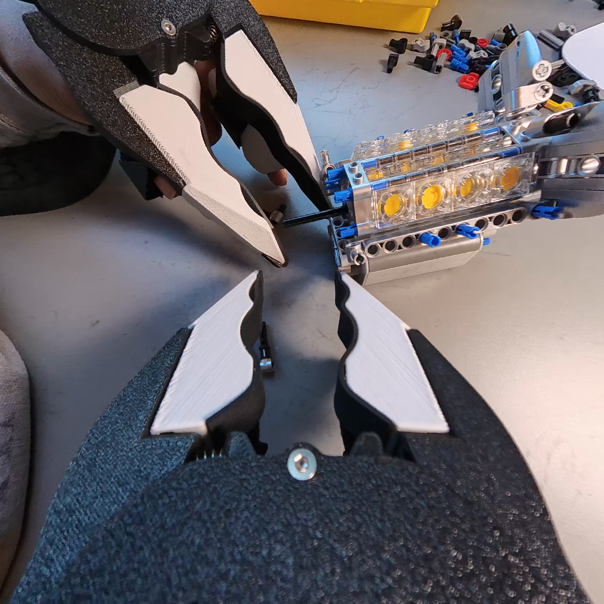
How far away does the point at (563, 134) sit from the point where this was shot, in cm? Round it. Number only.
10
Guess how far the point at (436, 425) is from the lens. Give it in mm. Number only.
63
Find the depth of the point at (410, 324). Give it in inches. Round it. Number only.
6
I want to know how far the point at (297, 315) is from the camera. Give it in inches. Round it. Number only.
7
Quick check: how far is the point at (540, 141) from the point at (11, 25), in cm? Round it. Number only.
25
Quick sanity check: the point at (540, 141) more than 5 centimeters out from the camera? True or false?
true
